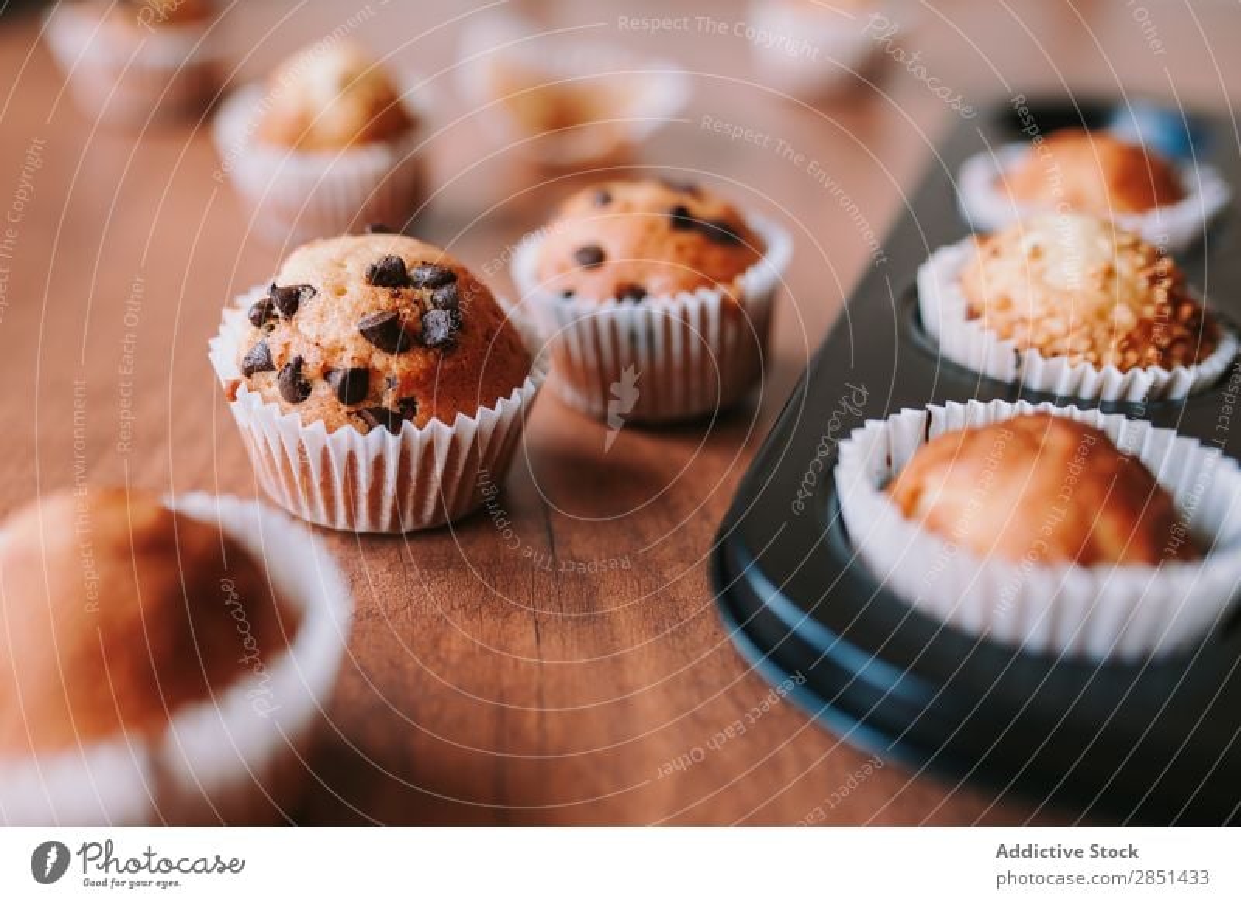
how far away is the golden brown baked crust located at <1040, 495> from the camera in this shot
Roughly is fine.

34 cm

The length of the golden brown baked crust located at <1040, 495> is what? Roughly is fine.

6 cm

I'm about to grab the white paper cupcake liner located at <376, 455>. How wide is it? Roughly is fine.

6 cm

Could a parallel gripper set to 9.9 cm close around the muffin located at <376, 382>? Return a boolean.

true

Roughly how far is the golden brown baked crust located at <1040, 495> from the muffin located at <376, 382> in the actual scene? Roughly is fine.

14 cm

